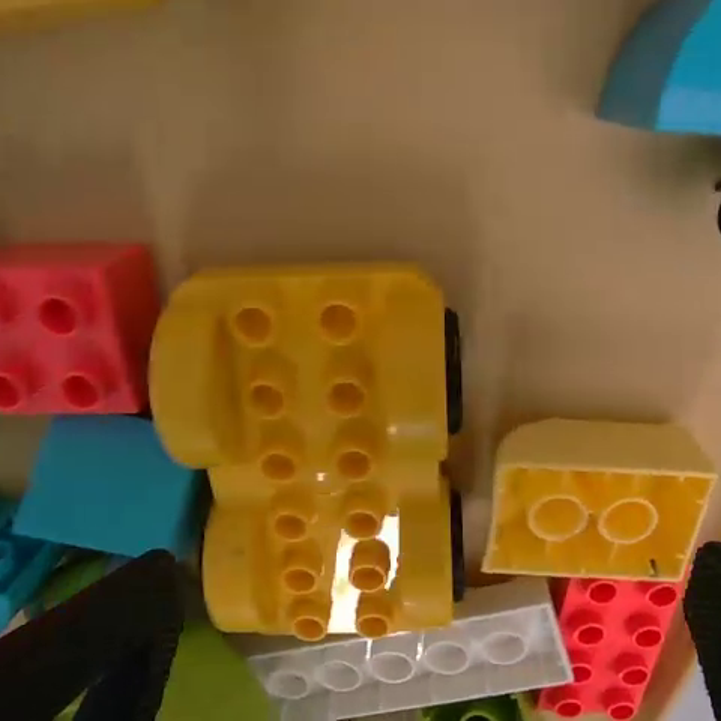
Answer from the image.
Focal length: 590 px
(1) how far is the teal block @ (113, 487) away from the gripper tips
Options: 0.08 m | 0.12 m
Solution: 0.08 m
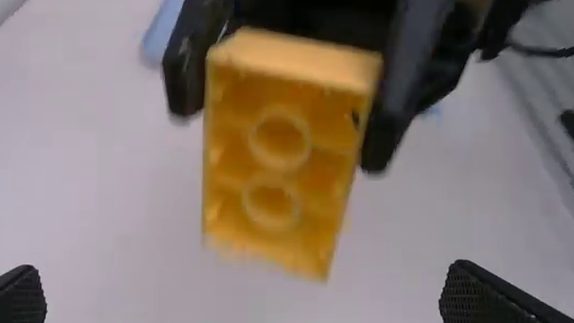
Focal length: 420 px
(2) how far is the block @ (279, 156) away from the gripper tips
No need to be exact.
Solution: 0.04 m.
